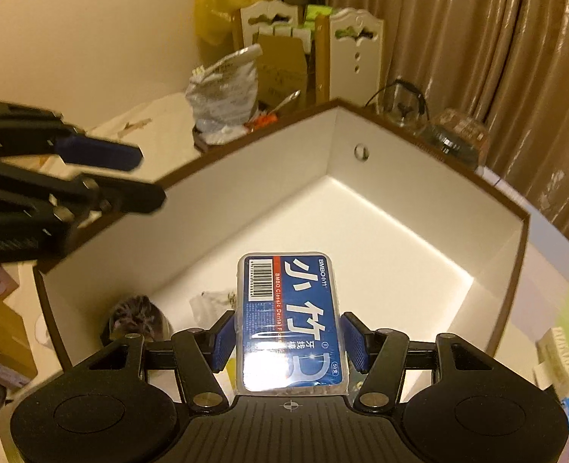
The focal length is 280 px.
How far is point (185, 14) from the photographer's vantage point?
1008 millimetres

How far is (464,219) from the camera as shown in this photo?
0.845 feet

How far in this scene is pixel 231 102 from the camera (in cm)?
91.3

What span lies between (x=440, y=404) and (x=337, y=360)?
6.4cm

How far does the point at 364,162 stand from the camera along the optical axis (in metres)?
0.33

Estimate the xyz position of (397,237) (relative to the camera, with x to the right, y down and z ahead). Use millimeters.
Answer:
(135, 7, 321)

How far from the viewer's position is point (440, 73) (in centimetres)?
108.3

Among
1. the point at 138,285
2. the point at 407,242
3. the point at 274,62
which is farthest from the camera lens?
the point at 274,62

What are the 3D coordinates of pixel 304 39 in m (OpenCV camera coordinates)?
(0.064, -0.640, 0.791)

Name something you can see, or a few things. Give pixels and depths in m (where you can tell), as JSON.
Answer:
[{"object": "clear bag", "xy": [212, 302]}, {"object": "blue label", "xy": [291, 321], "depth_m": 0.118}]

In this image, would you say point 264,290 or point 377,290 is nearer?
point 264,290

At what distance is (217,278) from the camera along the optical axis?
0.28 m

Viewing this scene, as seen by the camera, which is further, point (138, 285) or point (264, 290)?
point (138, 285)

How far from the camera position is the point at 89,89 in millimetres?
973

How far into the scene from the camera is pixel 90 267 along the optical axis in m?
0.18

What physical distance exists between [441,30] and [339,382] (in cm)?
149.5

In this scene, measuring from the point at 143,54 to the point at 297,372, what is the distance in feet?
4.80

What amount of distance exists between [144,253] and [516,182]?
152.8cm
